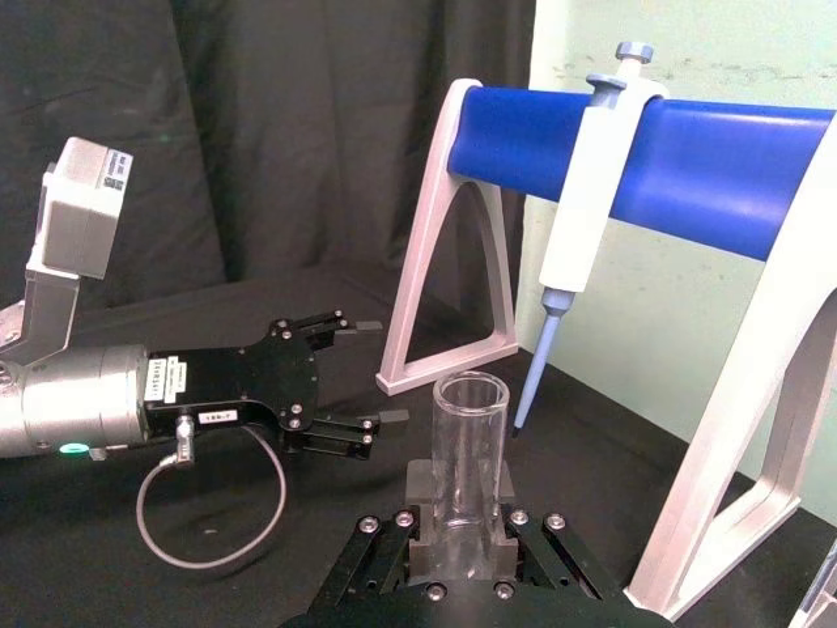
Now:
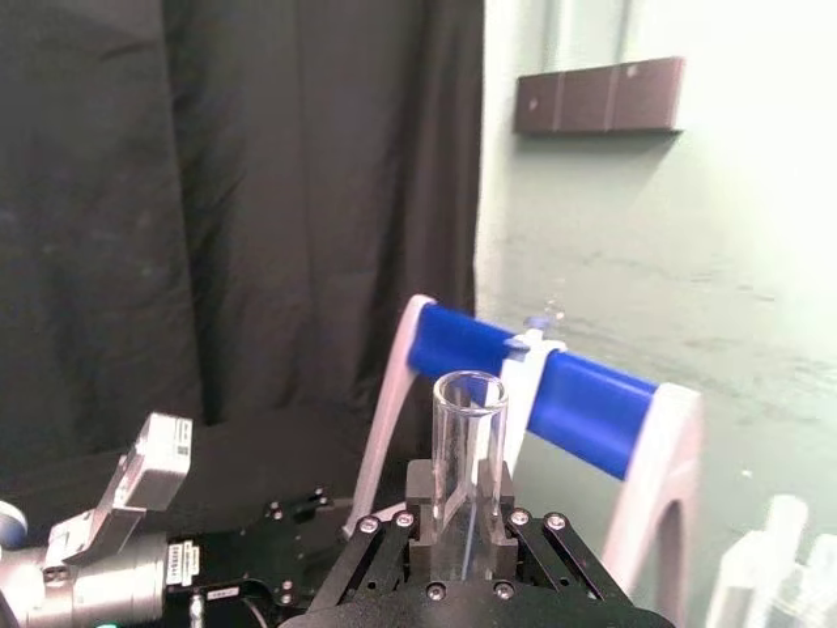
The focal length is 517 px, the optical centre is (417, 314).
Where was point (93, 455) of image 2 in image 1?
[109, 309]
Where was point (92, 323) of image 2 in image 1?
hidden
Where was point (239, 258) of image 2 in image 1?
[249, 82]
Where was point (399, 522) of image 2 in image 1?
on the gripper
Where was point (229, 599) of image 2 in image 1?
[227, 425]
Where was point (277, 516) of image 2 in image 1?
[286, 335]
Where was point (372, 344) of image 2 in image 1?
[409, 196]
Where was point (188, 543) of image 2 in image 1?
[174, 359]
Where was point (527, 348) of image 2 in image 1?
[621, 86]
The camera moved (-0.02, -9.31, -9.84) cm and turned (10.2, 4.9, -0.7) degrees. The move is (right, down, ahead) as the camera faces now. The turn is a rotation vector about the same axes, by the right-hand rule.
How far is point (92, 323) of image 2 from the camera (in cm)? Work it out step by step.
Same point in image 1: hidden, so can't triangulate
Estimated depth ≈ 65.6 cm
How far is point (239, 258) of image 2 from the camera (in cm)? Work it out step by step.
Same point in image 1: (249, 82)
Lens distortion: small
Without the rotation = (249, 82) rotated by (-10.2, -4.9, 0.7) degrees = (213, 178)
Disparity in y = 178 - 258 = -80 px
Pixels from centre = 178 - 314 = -136 px
Depth = (focal length × move down - pixels from centre × move ahead) / disparity = (517 × (-9.31) - (-136) × (-9.84)) / (-80) = (-4813.27 - 1338.24) / (-80) = -6151.51 / (-80) = 76.9 cm
